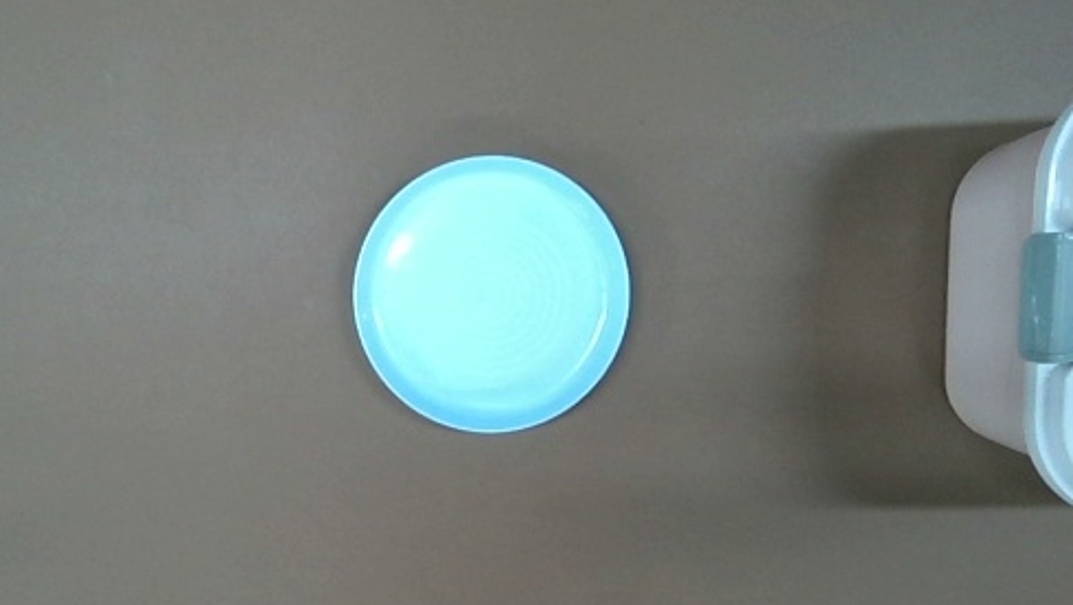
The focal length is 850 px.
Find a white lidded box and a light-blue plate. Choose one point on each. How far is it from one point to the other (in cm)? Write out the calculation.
White lidded box: at (1063, 325), depth ≈ 41.7 cm
Light-blue plate: at (493, 294), depth ≈ 58.5 cm
Offset across the image ≈ 27.2 cm
Depth offset = 58.5 − 41.7 = 16.8 cm
Straight-line distance = √(offset across the image² + depth offset²) = √(27.2² + 16.8²) = 32.0 cm
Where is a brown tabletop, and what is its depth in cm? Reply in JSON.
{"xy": [49, 185], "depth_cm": 60.0}
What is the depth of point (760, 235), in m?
0.574
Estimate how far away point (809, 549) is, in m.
0.598
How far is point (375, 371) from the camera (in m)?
0.602
